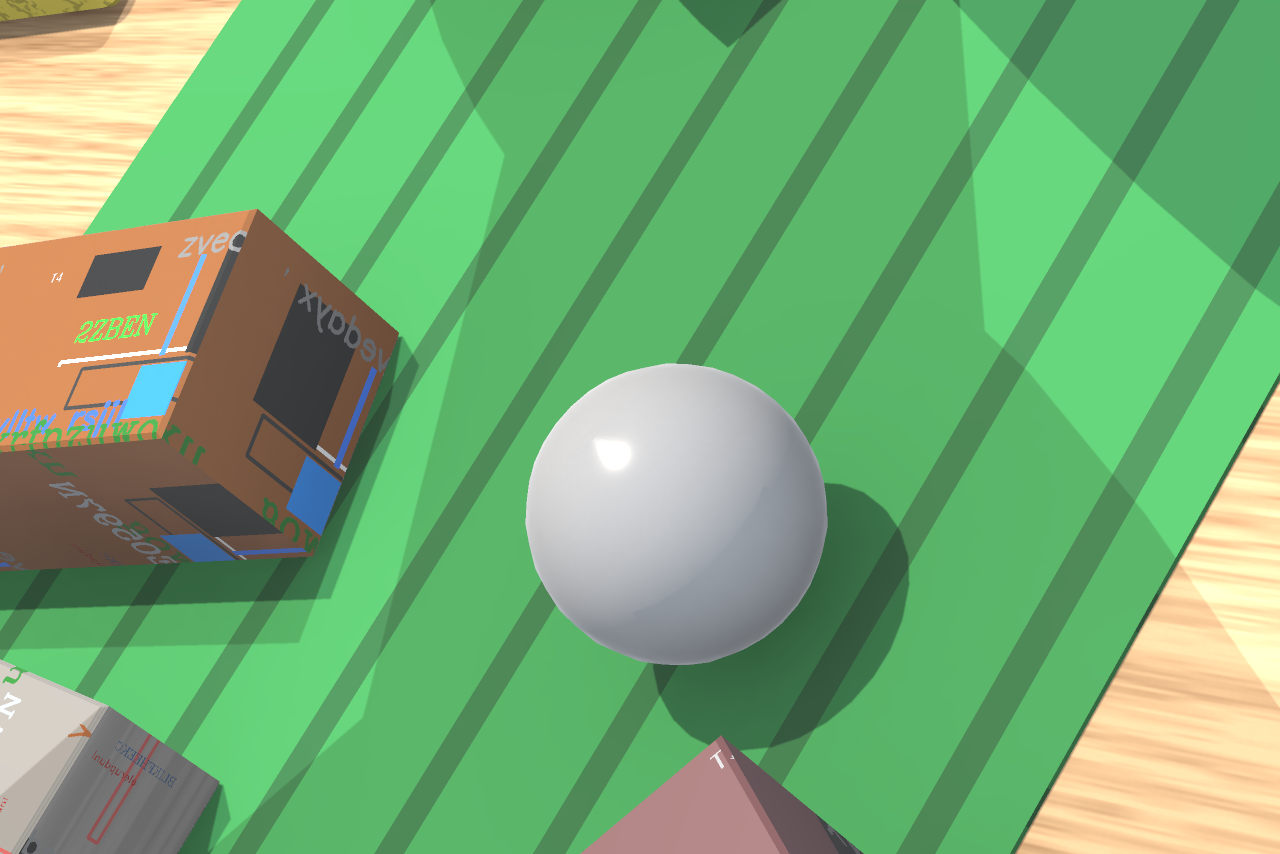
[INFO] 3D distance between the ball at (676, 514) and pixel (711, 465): 0.8 centimetres
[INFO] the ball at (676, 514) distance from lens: 41.5 centimetres
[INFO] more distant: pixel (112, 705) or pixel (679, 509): pixel (112, 705)
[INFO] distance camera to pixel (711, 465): 41.7 centimetres
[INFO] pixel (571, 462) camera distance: 42.3 centimetres
